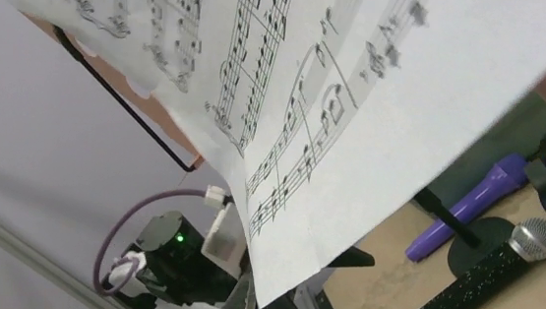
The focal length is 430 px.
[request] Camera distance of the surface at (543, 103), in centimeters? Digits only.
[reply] 62.3
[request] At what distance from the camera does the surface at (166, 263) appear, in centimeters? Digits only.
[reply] 45.7
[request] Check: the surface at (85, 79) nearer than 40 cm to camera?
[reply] nope
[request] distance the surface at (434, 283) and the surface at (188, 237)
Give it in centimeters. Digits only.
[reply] 40.9
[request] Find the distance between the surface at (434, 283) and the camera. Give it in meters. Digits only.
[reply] 0.653
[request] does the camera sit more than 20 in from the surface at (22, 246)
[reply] yep
